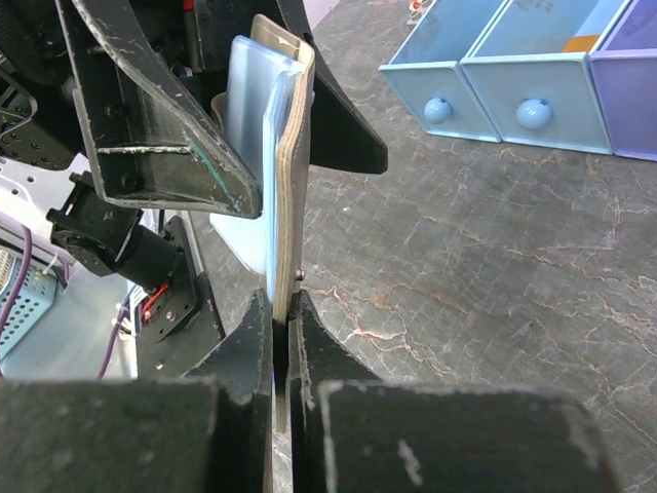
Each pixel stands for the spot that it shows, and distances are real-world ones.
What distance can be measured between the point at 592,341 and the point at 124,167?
0.777 feet

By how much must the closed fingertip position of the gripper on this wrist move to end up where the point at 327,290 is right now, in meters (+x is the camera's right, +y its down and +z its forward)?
(0.014, 0.018, 0.211)

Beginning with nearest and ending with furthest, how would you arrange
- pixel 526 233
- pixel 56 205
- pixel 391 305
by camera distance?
pixel 526 233 < pixel 391 305 < pixel 56 205

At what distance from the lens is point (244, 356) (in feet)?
0.286

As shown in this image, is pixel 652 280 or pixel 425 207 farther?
pixel 425 207

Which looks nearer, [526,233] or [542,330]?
[542,330]

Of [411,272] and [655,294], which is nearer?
[655,294]

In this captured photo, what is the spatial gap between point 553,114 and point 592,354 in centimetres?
13.9

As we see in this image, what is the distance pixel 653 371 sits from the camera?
0.211 metres

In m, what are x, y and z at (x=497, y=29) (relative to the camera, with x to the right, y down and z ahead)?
(0.106, -0.137, 0.289)

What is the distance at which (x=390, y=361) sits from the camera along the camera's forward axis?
0.292 meters

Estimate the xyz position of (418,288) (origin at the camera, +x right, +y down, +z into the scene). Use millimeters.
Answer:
(60, 28, 310)

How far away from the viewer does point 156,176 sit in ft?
0.585

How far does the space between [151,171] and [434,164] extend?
0.243 meters

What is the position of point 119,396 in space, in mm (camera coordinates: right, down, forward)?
(-16, 11, 32)

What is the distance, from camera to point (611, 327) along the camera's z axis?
0.755ft

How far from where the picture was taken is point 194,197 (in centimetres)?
17.0

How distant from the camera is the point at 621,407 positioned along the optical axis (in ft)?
0.691

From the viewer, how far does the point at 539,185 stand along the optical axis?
29.6 cm

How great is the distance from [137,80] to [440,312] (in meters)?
0.220

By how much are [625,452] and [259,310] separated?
0.182 metres

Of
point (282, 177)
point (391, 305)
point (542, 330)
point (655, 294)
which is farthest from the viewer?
point (391, 305)

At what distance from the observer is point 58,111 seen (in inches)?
10.08

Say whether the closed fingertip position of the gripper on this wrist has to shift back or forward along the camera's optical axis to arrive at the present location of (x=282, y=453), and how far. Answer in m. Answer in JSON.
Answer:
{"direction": "back", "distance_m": 0.054}

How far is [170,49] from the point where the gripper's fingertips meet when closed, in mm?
126

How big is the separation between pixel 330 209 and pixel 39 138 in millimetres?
238

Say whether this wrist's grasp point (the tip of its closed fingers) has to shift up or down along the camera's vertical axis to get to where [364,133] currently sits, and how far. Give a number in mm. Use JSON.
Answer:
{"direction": "up", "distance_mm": 70}
